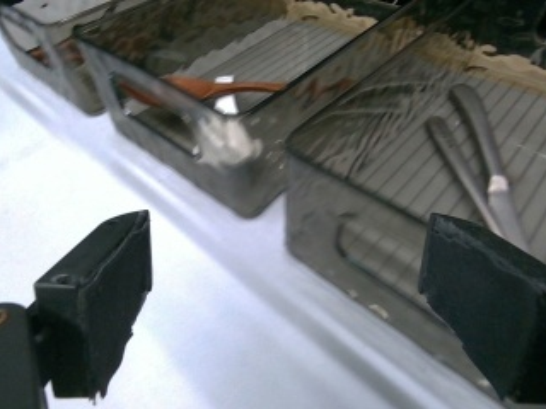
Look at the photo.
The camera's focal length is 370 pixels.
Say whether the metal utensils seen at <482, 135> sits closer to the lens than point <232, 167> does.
No
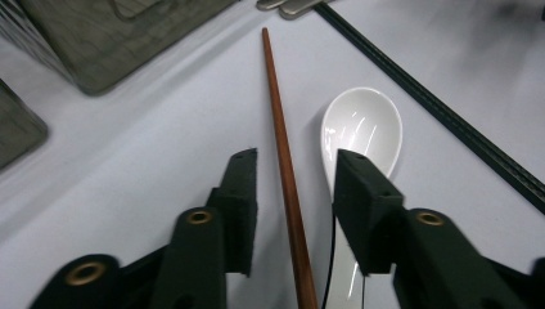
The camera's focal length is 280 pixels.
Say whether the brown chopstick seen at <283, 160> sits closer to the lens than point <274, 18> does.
Yes
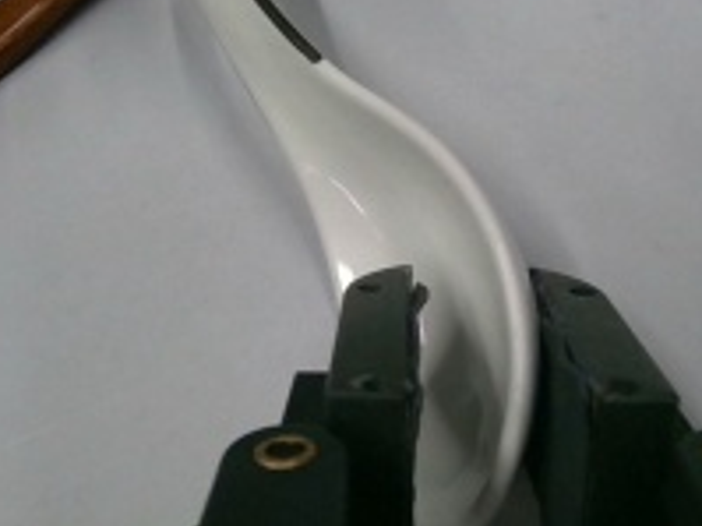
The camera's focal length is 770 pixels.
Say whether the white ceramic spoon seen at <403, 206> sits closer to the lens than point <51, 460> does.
Yes
